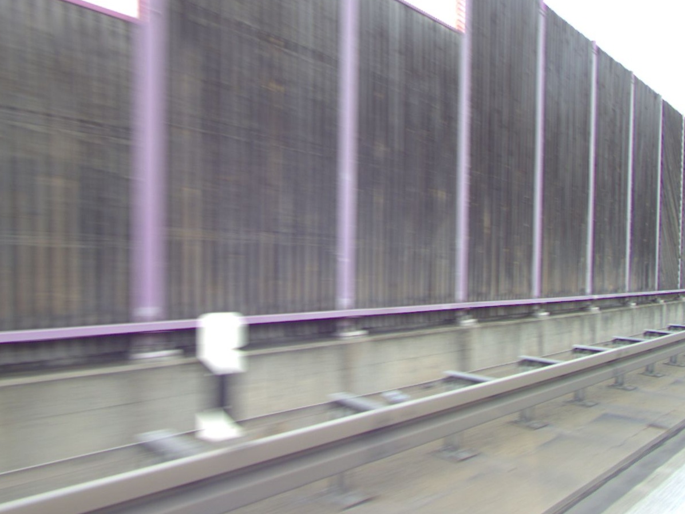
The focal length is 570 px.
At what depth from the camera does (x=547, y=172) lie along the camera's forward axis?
8.35 m

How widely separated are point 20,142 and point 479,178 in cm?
514

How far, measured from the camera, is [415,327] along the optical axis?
599 centimetres

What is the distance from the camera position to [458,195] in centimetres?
654

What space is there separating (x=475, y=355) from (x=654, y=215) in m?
7.57

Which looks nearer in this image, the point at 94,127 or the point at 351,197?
the point at 94,127

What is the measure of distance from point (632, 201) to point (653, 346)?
498 centimetres

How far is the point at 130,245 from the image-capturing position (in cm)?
356

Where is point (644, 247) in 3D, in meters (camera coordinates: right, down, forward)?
(5.71, -0.16, 11.74)

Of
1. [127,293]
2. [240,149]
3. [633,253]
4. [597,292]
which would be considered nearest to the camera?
[127,293]

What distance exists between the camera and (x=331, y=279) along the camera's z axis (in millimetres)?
5006

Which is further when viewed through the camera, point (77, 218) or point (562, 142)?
point (562, 142)

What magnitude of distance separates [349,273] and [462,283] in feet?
6.42

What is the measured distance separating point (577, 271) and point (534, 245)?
1.54 meters

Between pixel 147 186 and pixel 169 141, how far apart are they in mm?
341

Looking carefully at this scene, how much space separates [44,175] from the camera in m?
3.11

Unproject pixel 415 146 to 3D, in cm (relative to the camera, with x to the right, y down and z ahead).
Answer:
(72, -108, 594)

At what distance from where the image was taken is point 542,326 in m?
7.87

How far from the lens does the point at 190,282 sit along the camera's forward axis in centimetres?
391

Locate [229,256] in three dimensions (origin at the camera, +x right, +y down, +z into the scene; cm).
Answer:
(-85, 0, 415)

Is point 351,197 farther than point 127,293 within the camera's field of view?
Yes

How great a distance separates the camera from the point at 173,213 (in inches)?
149

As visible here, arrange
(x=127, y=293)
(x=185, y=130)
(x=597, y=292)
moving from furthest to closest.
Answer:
(x=597, y=292), (x=185, y=130), (x=127, y=293)
